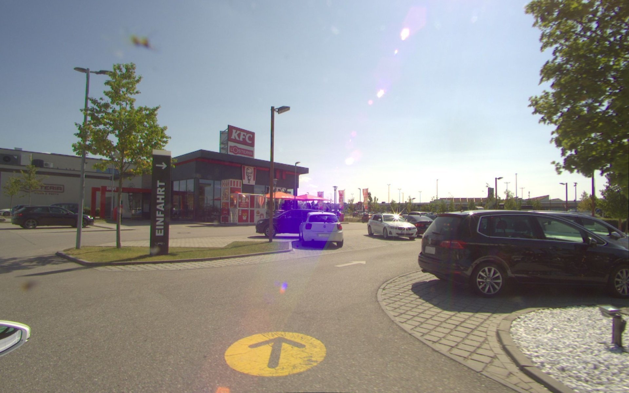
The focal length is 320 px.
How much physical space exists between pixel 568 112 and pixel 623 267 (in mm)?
4696

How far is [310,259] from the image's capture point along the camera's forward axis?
10.0 meters

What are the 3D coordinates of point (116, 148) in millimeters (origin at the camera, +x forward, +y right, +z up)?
(11111, -6865, 1797)

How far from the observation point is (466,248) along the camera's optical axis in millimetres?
5842

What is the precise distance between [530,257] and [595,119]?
351cm

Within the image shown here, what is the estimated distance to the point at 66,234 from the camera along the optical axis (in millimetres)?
16152

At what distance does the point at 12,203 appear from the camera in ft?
151

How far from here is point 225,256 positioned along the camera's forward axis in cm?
969

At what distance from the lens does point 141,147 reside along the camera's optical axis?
1034 cm

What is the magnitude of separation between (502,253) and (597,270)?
1784 millimetres

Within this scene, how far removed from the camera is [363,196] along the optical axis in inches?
2595

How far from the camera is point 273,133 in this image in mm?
14442

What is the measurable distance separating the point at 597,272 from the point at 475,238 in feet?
7.67

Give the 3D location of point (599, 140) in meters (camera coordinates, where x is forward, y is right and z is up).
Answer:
(3.52, 3.12, 0.65)

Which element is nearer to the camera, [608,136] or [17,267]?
[608,136]

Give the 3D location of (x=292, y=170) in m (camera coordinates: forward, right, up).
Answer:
(38.92, -2.69, 3.71)

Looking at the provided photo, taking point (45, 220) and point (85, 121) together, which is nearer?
point (85, 121)

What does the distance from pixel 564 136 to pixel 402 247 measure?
10769 mm

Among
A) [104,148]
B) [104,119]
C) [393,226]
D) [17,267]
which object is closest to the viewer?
[17,267]

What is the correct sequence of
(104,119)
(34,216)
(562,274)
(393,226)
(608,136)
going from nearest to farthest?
(608,136) < (562,274) < (104,119) < (393,226) < (34,216)

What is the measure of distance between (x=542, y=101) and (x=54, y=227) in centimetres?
2612

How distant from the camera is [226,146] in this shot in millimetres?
76811

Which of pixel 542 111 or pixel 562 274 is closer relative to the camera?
pixel 542 111
